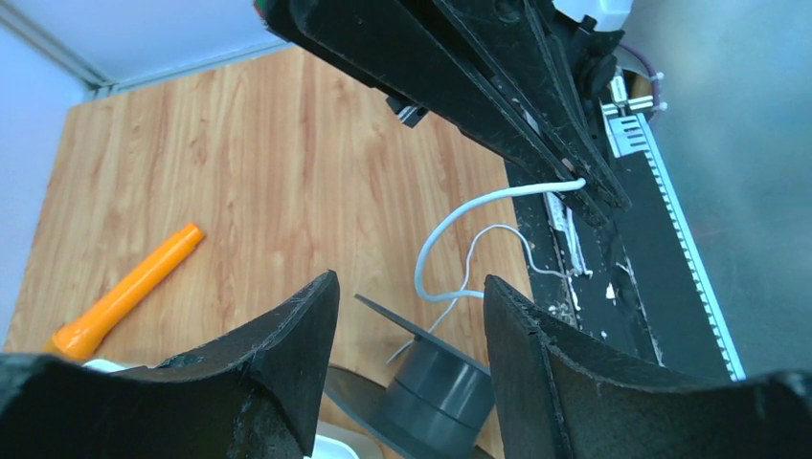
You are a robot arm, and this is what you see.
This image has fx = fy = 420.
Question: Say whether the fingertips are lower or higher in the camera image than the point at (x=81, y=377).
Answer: In the camera image, the fingertips appear higher than the point at (x=81, y=377).

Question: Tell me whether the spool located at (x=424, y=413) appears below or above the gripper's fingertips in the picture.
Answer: The spool located at (x=424, y=413) appears below the gripper's fingertips in the picture.

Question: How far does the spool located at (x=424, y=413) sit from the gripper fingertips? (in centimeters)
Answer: 17.4cm, roughly.

